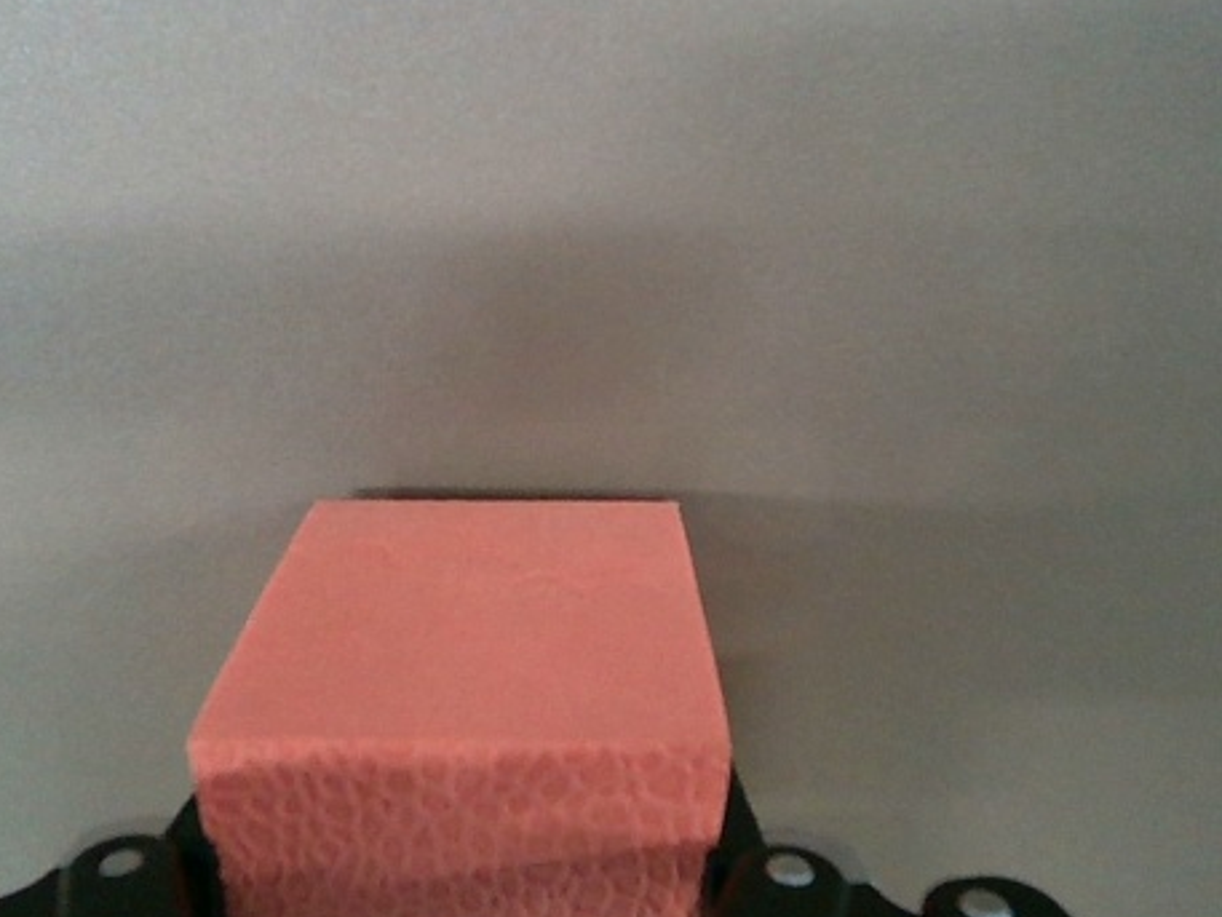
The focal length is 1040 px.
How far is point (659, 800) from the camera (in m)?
0.11
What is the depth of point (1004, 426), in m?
0.16
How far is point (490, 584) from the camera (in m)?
0.14
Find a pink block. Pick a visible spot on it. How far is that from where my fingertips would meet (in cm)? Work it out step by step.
Where the fingertips would meet: pixel (483, 799), depth ≈ 16.4 cm
Pink block: pixel (461, 741), depth ≈ 10.9 cm
Forward = object depth - fingertip depth = 10.9 - 16.4 = -5.5 cm
Right of the fingertips ≈ 0.1 cm
Down from the fingertips ≈ -2.7 cm
Distance = √(forward² + right² + down²) = √((-5.5)² + 0.1² + (-2.7)²) = 6.1 cm
